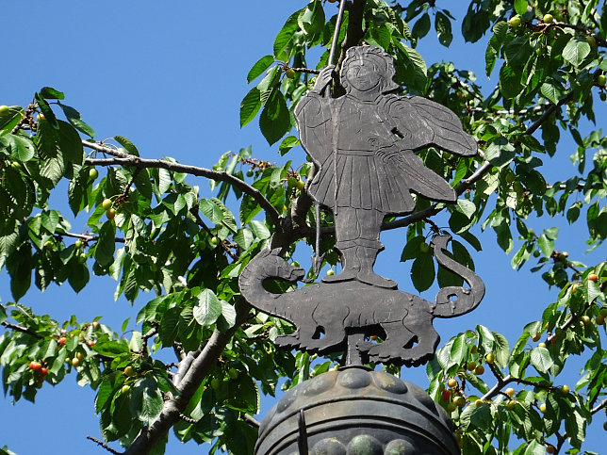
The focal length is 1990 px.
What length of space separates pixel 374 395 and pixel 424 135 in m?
1.49

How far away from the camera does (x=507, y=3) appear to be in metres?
16.0

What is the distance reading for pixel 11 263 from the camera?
447 inches

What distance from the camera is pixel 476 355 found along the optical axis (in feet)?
36.0

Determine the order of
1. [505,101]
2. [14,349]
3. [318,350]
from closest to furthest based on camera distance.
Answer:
[318,350] → [14,349] → [505,101]

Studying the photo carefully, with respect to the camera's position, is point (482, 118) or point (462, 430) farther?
point (482, 118)

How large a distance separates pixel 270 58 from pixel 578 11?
488 cm

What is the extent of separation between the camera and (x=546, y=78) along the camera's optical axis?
473 inches

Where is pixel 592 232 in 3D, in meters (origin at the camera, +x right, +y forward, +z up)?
(2.05, 14.16, -0.03)

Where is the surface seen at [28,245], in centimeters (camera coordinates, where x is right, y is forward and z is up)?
(-159, 1153, -10)

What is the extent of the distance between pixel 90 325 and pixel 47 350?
154 cm

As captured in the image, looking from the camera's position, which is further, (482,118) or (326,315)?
(482,118)

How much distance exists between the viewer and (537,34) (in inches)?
445

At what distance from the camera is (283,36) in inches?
426

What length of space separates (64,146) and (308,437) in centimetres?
483

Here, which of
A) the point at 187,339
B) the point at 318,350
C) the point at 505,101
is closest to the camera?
the point at 318,350

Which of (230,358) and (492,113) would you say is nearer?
(230,358)

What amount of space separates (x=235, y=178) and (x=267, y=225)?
55.3 inches

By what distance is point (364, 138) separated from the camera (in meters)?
5.66

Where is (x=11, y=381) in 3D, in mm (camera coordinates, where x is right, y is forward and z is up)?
(-1758, 12000, -931)

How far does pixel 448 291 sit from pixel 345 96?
100 cm

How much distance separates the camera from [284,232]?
1059cm

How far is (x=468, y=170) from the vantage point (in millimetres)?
11797
